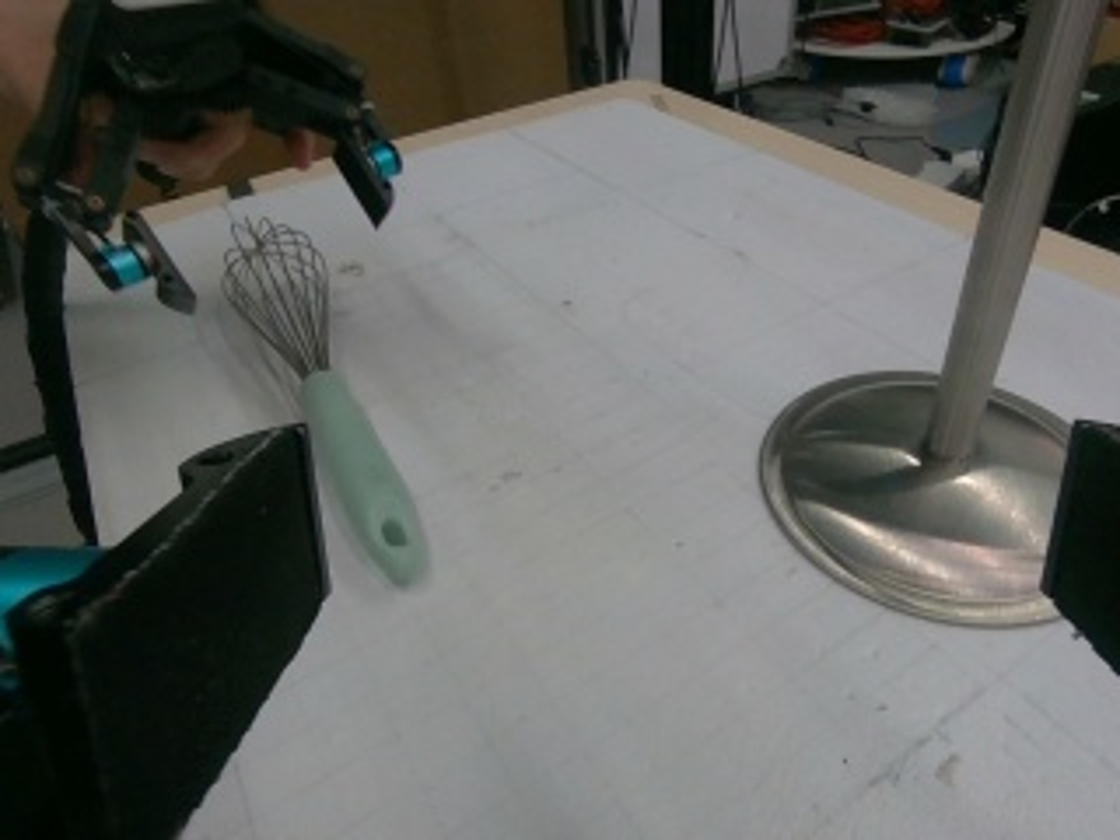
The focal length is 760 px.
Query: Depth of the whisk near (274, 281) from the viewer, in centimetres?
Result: 49.3 centimetres.
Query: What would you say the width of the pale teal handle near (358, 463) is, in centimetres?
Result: About 2.4 centimetres.
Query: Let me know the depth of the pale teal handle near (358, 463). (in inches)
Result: Approximately 12.6 inches.
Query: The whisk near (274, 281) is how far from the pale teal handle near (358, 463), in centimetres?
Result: About 23.2 centimetres apart.
